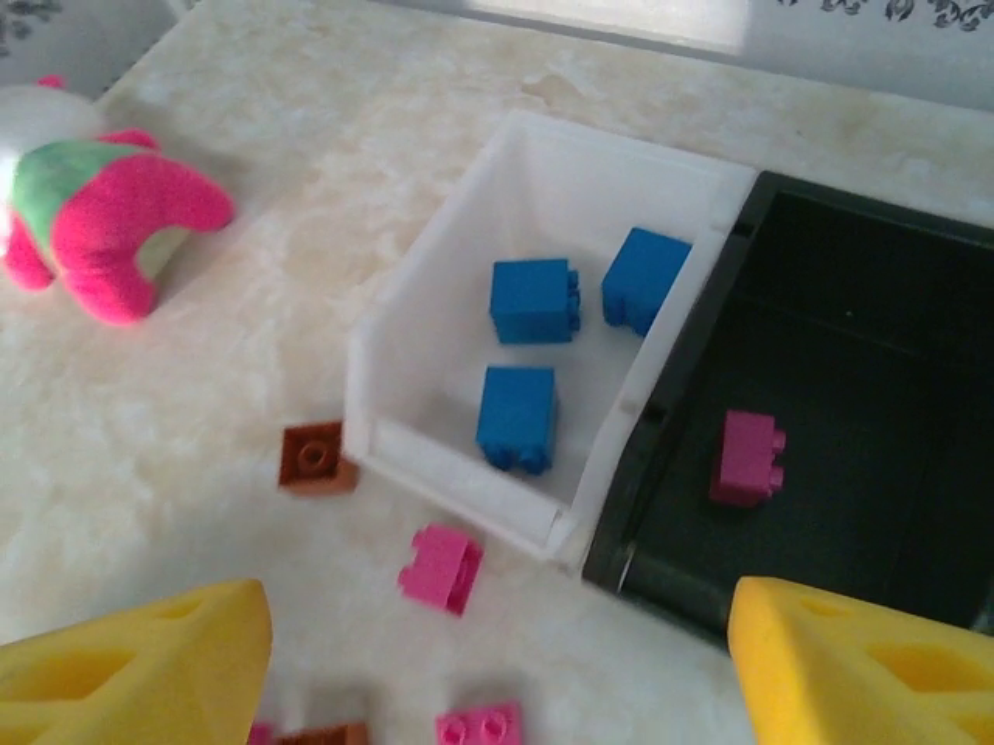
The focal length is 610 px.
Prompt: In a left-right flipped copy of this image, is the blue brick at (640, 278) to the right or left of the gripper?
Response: left

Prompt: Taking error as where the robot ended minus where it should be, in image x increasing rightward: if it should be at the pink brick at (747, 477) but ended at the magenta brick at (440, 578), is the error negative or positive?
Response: negative

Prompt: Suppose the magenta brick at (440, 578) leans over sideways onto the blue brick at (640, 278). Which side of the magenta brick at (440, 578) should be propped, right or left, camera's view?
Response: right

